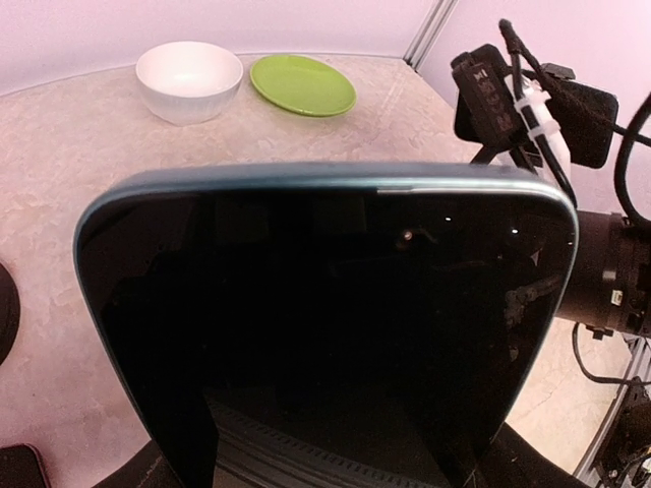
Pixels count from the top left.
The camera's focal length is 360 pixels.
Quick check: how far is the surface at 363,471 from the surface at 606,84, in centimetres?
It comes to 64.1 cm.
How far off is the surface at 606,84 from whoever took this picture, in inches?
Looks like 16.3 in.
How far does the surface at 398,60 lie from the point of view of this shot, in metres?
About 0.654 m from the camera.
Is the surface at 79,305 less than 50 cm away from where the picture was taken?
Yes
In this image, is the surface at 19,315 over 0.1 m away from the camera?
Yes
